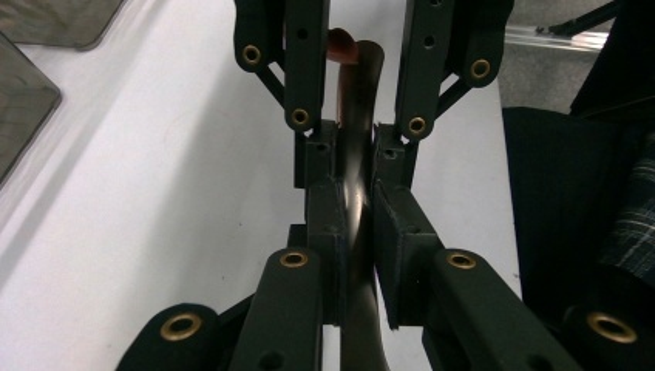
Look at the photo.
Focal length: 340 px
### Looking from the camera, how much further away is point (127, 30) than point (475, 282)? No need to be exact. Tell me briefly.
168 mm farther.

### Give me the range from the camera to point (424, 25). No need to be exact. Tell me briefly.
I'd estimate 85 mm.

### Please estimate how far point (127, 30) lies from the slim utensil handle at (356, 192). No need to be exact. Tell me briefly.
Looks like 225 mm.

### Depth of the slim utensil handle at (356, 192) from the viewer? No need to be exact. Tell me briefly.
98 mm, roughly.

